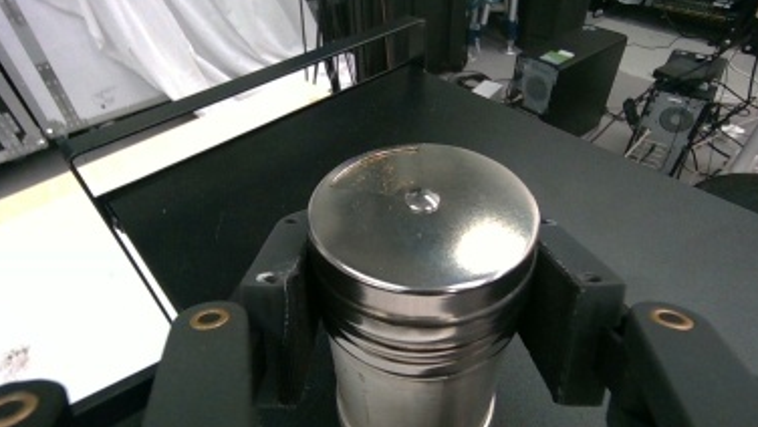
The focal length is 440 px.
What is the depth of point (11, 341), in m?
0.33
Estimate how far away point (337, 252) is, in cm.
6.5
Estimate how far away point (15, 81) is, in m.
1.42
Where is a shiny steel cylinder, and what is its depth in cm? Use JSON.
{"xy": [424, 214], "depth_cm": 7.0}
